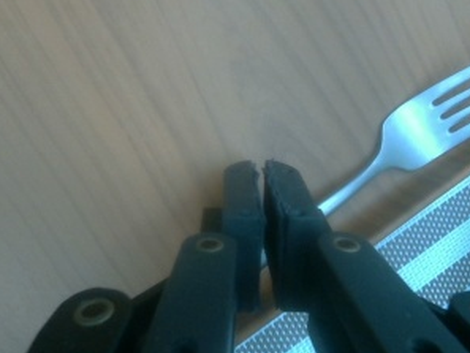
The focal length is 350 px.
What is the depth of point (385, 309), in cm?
5.2
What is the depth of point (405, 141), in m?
0.128
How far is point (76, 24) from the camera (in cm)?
11.0
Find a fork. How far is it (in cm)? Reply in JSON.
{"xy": [424, 129], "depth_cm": 12.9}
